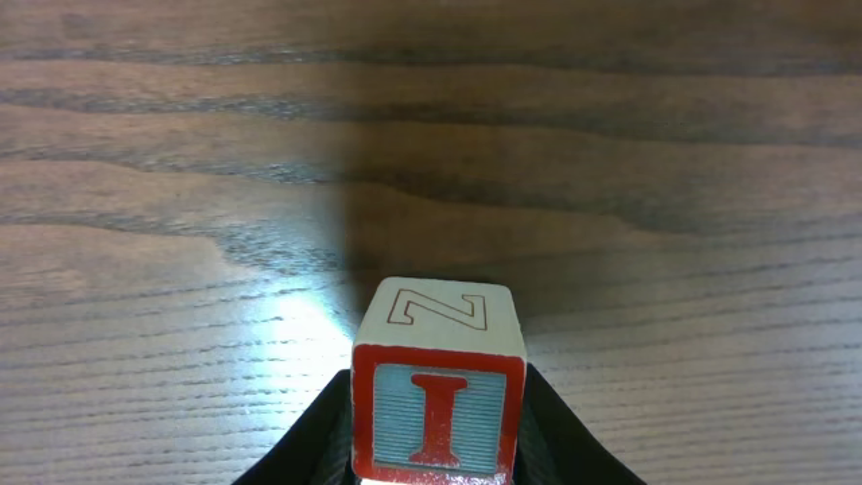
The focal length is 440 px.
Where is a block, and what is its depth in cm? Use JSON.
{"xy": [438, 375], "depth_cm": 7.3}
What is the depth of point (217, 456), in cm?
11.8
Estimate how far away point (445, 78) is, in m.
0.091
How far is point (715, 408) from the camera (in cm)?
11.4
